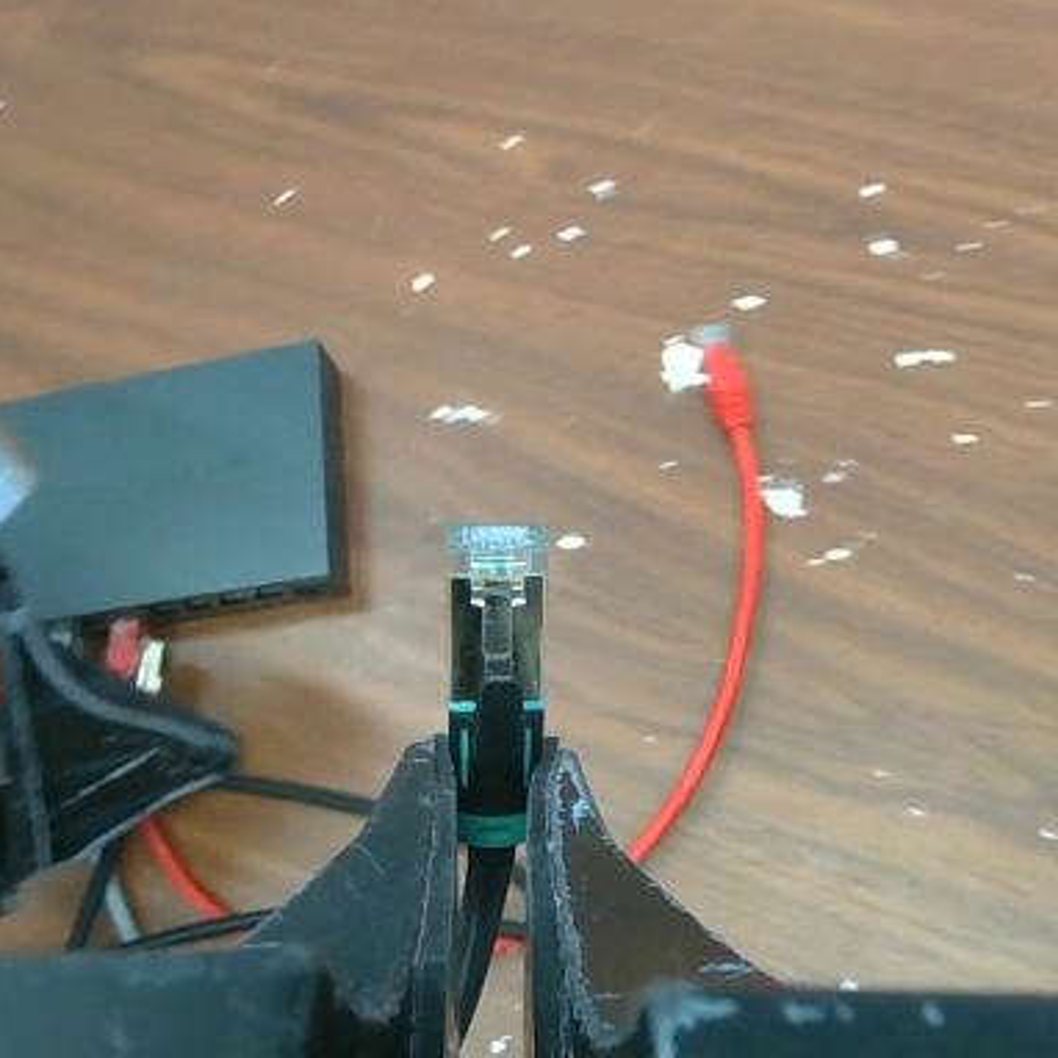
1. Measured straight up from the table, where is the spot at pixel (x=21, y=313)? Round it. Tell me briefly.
It's 0.00 metres up.
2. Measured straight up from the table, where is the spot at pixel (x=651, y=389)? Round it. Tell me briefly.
Its height is 0.00 metres.
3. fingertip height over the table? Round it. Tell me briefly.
The tips are 0.23 metres up.
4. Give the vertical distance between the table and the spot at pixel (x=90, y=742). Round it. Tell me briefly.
Its height is 0.07 metres.
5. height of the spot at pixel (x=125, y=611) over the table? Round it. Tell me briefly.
It's 0.02 metres up.
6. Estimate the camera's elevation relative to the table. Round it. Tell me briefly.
The camera is at 0.38 metres.
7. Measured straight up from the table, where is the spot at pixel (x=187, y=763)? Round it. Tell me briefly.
It's 0.03 metres up.
